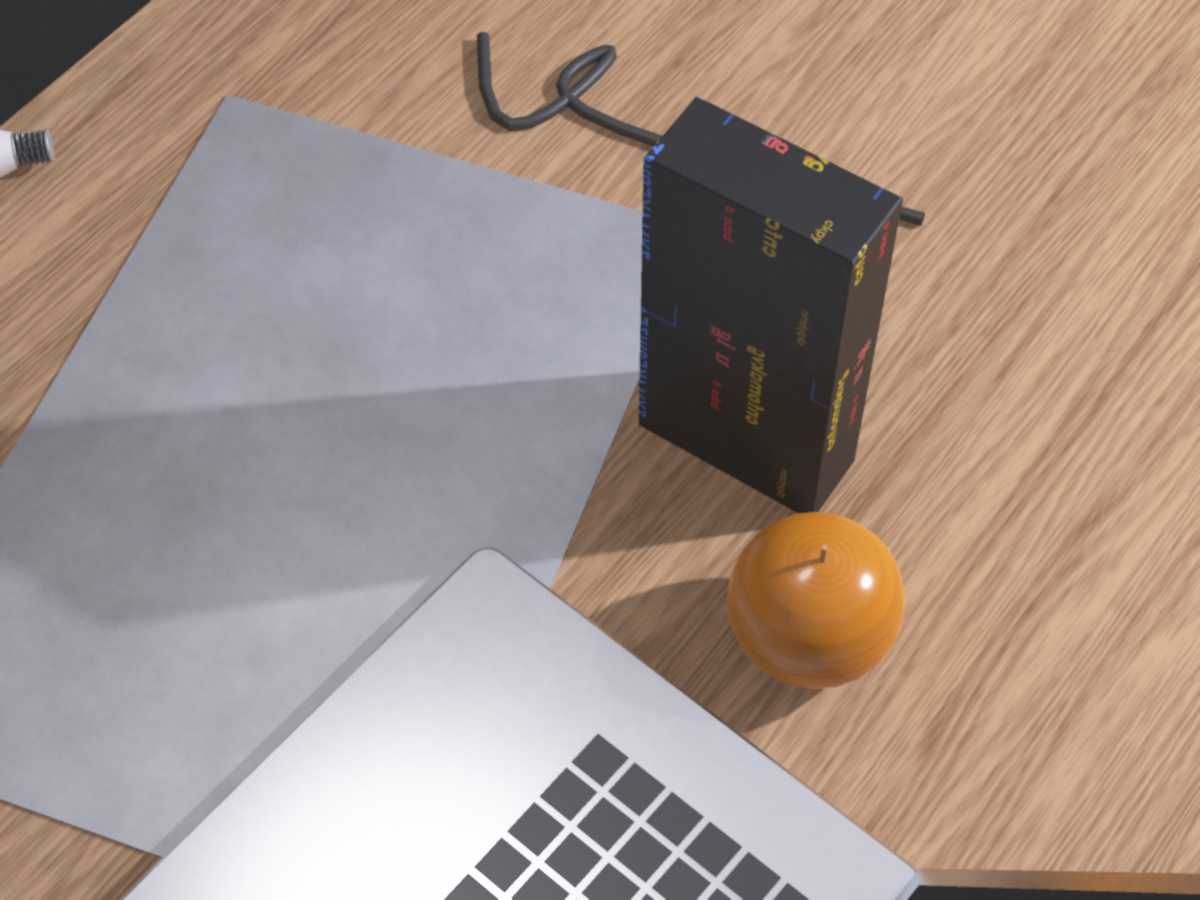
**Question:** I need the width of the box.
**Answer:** 0.096 m

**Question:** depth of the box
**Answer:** 0.791 m

